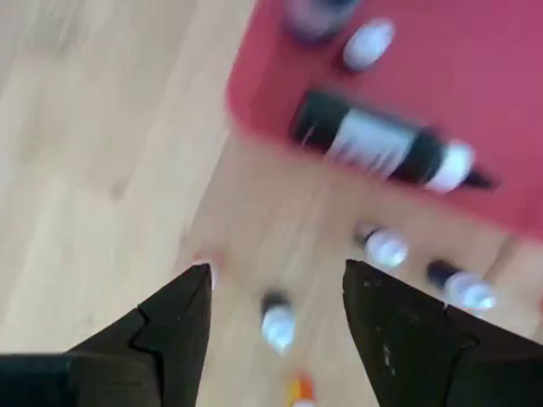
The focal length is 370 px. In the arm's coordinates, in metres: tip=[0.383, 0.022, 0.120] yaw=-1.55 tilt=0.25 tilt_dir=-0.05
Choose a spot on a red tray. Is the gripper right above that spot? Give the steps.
Red tray: pixel (484, 71)
Where the gripper would land: (254, 218)
Error right in the picture ≈ 0.138 m
Error up in the picture ≈ 0.089 m
Picture right, in the arm's axes = (cos(yaw), sin(yaw)) = (cos(-1.55), sin(-1.55)) = (0.021, -1.000)
Picture up, in the arm's axes = (-sin(yaw), cos(yaw)) = (1.000, 0.021)
Move = error right · picture right + error up · picture up = 0.138 · (0.021, -1.000) + 0.089 · (1.000, 0.021) = (0.092, -0.136) m
Target = tip + move = (0.383, 0.022) + (0.092, -0.136) = (0.475, -0.114) m
Distance to move = √(0.092² + (-0.136)²) = 0.164 m
Lined up (within 0.02 m)? 0.164 ≥ 0.02, so no
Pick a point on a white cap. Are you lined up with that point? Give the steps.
White cap: pixel (369, 43)
Where the gripper would land: (254, 218)
Error right in the picture ≈ 0.061 m
Error up in the picture ≈ 0.099 m
Picture right, in the arm's axes = (cos(yaw), sin(yaw)) = (cos(-1.55), sin(-1.55)) = (0.021, -1.000)
Picture up, in the arm's axes = (-sin(yaw), cos(yaw)) = (1.000, 0.021)
Move = error right · picture right + error up · picture up = 0.061 · (0.021, -1.000) + 0.099 · (1.000, 0.021) = (0.100, -0.059) m
Target = tip + move = (0.383, 0.022) + (0.100, -0.059) = (0.483, -0.037) m
Distance to move = √(0.100² + (-0.059)²) = 0.116 m
Lined up (within 0.02 m)? 0.116 ≥ 0.02, so no
